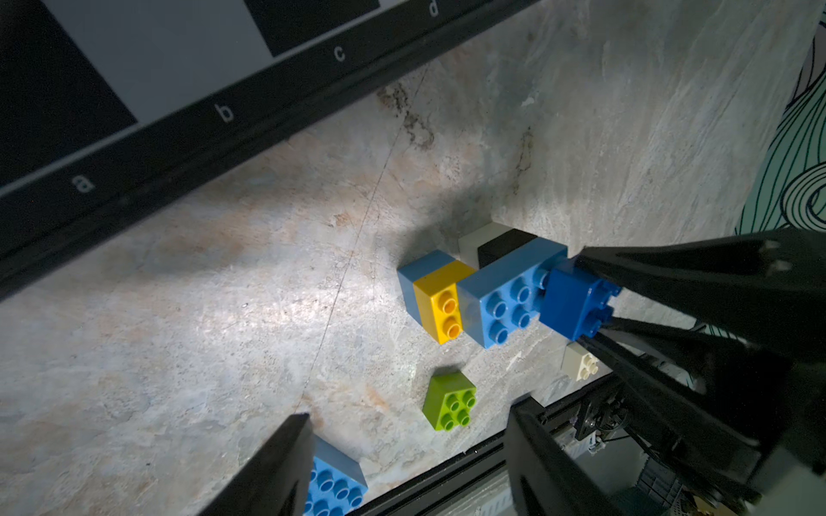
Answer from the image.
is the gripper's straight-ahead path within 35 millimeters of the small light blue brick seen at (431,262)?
Yes.

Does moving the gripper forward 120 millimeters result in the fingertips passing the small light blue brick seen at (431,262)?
Yes.

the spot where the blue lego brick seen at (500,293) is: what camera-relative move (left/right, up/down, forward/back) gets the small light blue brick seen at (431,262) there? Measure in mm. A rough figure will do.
33 millimeters right, 15 millimeters down, 30 millimeters back.

